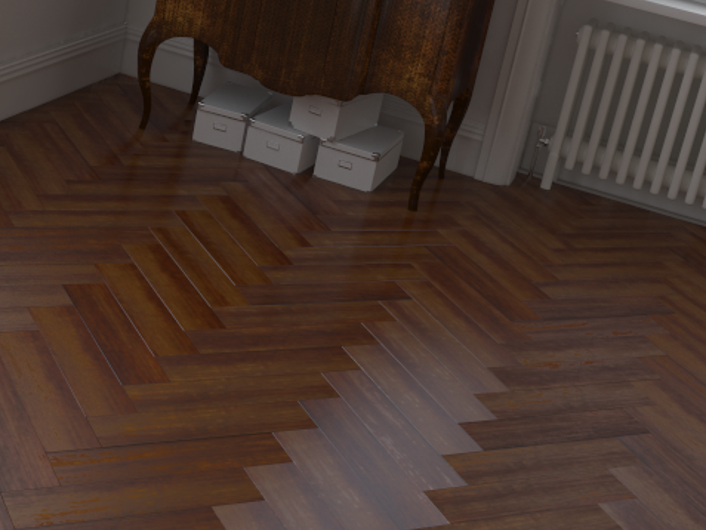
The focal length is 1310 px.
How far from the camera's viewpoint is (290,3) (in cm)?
480

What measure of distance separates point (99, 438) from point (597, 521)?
1221 mm

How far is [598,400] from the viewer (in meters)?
3.86

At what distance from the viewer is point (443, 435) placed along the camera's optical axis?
11.4 ft

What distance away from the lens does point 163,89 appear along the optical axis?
5775 mm

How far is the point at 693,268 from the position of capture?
504 centimetres

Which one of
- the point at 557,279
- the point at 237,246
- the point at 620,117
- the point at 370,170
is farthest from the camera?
the point at 620,117

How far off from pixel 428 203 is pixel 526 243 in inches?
17.0

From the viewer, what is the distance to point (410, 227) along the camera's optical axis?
15.9ft

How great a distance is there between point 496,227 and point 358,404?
5.42 feet

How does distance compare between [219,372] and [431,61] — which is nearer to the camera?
[219,372]

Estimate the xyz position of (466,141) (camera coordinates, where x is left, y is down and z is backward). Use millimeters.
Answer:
(-479, -520, -5486)

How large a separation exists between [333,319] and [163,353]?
24.3 inches

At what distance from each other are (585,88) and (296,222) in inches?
66.5

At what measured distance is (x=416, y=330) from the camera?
4041mm

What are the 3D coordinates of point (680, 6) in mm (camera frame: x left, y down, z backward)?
(-1282, -1011, -5076)

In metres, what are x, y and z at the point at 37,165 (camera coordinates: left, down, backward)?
(1.12, -0.36, -4.66)

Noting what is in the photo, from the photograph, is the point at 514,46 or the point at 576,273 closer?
the point at 576,273

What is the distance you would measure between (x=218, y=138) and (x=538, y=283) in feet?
4.76

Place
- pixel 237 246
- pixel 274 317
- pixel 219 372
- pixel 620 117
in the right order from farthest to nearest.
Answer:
pixel 620 117
pixel 237 246
pixel 274 317
pixel 219 372

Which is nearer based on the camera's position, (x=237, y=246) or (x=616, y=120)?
(x=237, y=246)

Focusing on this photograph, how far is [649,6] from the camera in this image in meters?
5.06

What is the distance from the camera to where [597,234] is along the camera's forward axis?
5180 millimetres
